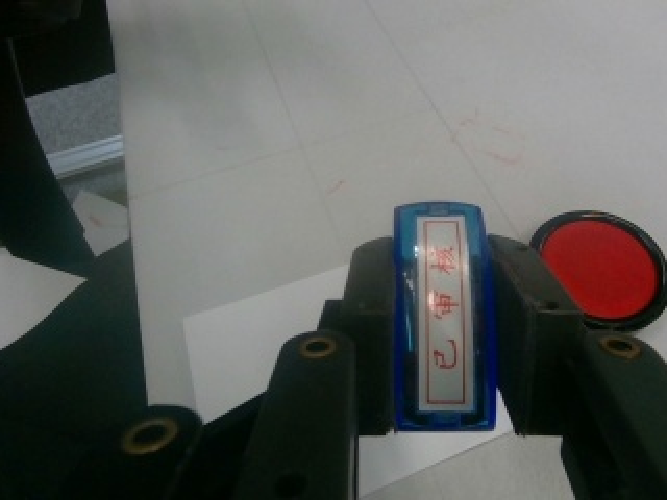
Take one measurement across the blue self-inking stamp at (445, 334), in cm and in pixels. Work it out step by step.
Physical size ~ 4.4 cm
Endpoints: (445, 203), (445, 430)
Apparent size = 430 - 203 = 227 px
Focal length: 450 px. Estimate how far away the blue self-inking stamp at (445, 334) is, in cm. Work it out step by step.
Depth = focal length * physical size / apparent size = 450 * 4.4 / 227 = 8.7 cm
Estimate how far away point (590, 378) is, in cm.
6.6
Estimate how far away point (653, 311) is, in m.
0.209
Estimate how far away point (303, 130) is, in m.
0.295
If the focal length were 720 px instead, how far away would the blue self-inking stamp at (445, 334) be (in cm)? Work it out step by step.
Depth = focal length * physical size / apparent size = 720 * 4.4 / 227 = 14.0 cm
